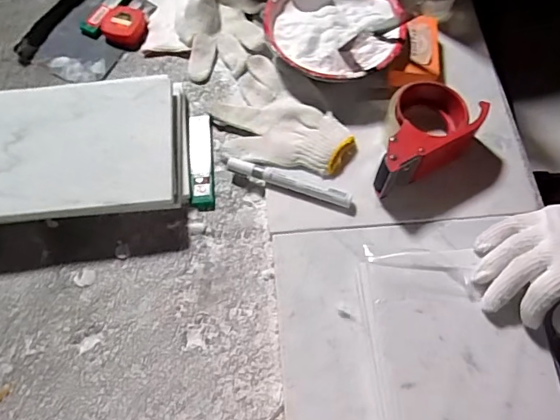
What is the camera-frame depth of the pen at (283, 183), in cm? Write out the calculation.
Edges: (224, 160), (353, 201)
Physical size parallel to the image plane ≈ 15.2 cm
Apparent size = √((353 − 224)² + (201 − 160)²) = 135 px
Focal length ≈ 470 px
Distance from the camera = focal length × physical size ÷ apparent size = 470 × 15.2 ÷ 135 = 52.9 cm
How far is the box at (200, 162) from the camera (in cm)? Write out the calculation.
Edges: (199, 115), (203, 211)
Physical size parallel to the image plane ≈ 11.1 cm
Apparent size = √((203 − 199)² + (211 − 115)²) = 96 px
Distance from the camera = focal length × physical size ÷ apparent size = 470 × 11.1 ÷ 96 = 54.3 cm
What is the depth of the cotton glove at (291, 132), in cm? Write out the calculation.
Edges: (211, 115), (355, 147)
Physical size parallel to the image plane ≈ 17.4 cm
Apparent size = √((355 − 211)² + (147 − 115)²) = 148 px
Distance from the camera = focal length × physical size ÷ apparent size = 470 × 17.4 ÷ 148 = 55.3 cm
